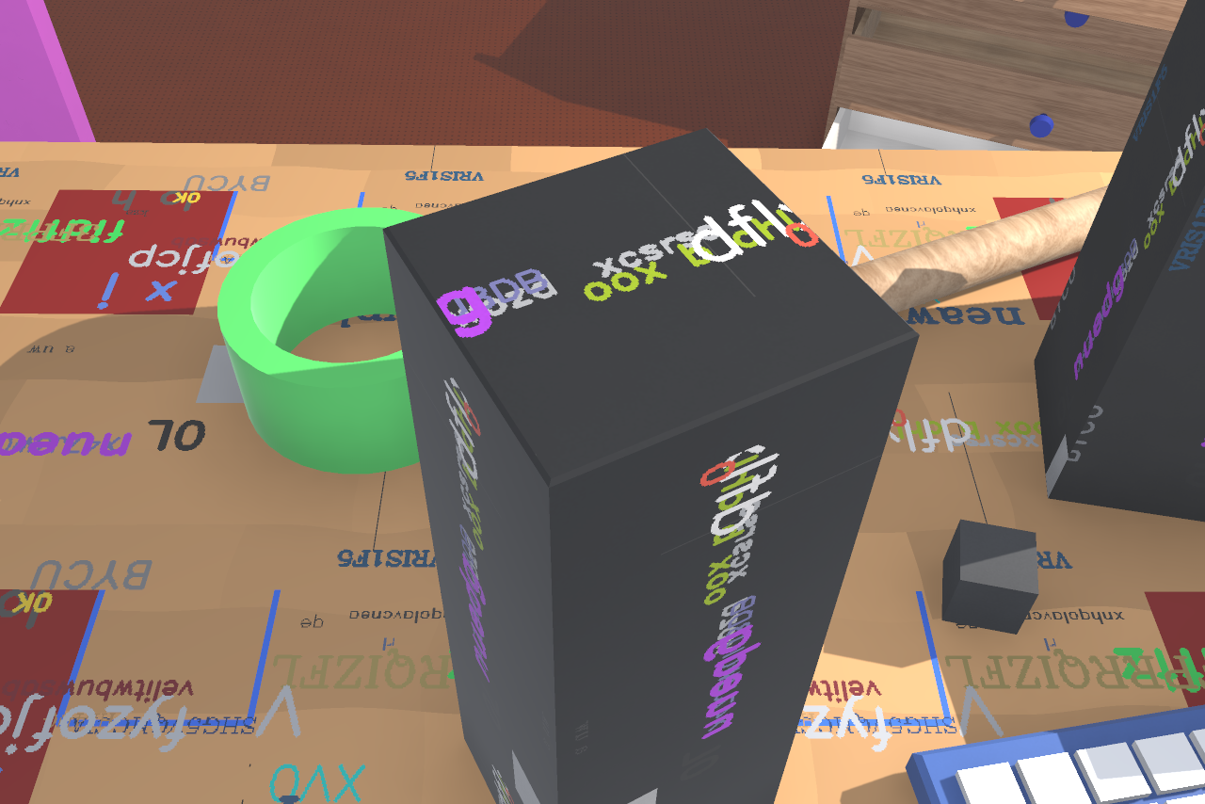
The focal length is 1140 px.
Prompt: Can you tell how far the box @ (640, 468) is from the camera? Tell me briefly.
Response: Its depth is about 7.0 inches.

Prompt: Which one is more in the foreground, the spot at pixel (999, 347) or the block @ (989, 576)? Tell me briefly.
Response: Looks like the block @ (989, 576).

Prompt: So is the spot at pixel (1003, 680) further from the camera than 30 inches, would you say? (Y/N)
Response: N

